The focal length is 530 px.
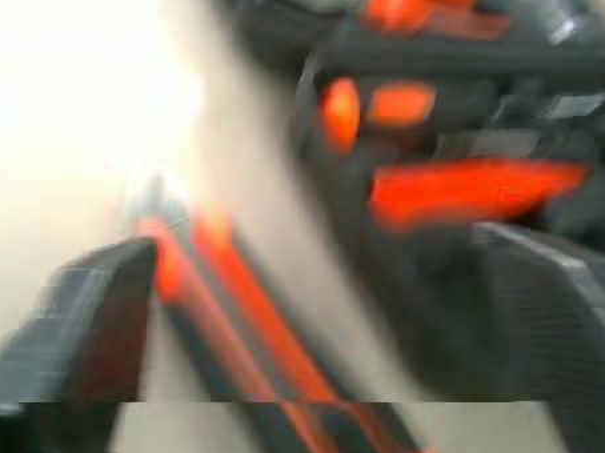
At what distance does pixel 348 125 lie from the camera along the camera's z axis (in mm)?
183

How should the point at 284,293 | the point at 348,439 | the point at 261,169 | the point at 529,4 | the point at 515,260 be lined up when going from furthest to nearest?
the point at 529,4 → the point at 261,169 → the point at 284,293 → the point at 348,439 → the point at 515,260

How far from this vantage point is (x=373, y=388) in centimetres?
13.9

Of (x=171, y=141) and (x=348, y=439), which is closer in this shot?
(x=348, y=439)

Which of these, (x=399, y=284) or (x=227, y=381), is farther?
(x=399, y=284)

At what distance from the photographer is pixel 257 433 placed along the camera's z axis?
0.123m

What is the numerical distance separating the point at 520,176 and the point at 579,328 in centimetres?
14.0

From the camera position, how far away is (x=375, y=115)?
0.621ft

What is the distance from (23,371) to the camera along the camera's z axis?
5.9cm

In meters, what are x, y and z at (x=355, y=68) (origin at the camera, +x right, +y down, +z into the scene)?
(0.020, -0.059, 0.198)

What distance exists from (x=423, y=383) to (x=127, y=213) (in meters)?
0.096

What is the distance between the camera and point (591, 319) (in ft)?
0.226

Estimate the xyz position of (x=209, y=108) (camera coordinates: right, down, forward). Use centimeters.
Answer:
(-3.3, -4.3, 18.7)

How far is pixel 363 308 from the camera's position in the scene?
15.6cm

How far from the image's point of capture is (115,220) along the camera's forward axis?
0.146m

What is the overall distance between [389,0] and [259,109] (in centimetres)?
8.9

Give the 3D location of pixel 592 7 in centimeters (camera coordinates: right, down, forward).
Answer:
(17.6, -13.4, 32.4)

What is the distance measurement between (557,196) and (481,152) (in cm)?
3.2

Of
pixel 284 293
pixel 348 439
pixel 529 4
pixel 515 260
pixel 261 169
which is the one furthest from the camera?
pixel 529 4

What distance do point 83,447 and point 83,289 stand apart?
2.0 centimetres

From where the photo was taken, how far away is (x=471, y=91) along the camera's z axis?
0.721ft

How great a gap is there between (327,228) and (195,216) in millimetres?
43
